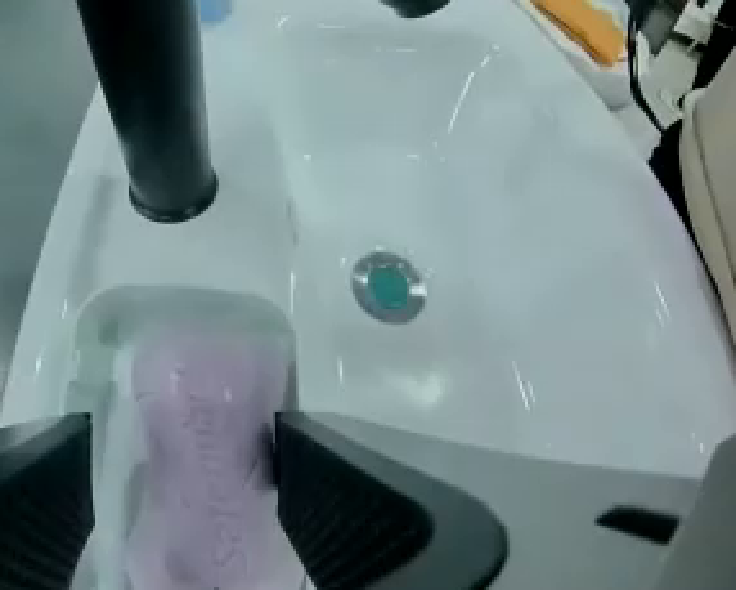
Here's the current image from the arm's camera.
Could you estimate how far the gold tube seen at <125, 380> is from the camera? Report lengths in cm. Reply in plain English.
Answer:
I'd need a view that shows the gold tube, and this one doesn't.
